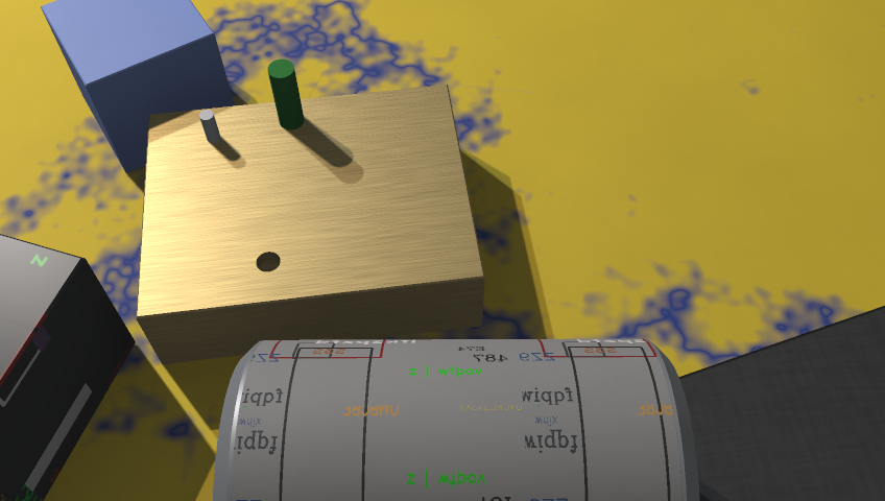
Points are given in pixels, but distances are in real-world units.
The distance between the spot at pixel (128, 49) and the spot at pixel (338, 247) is 106 millimetres.
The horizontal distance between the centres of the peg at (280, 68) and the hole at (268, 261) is 59 millimetres.
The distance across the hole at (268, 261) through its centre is 8 millimetres.
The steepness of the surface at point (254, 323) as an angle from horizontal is 90 deg.
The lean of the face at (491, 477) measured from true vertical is 72 deg.
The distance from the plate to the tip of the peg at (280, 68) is 25 millimetres.
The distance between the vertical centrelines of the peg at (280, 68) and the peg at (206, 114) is 27 millimetres.
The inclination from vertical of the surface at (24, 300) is 90 deg.
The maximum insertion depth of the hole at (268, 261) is 5 millimetres.
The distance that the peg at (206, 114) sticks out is 12 millimetres.
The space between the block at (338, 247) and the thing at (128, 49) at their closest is 7 millimetres.
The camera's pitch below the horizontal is 56 deg.
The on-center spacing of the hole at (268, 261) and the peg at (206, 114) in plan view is 57 millimetres.
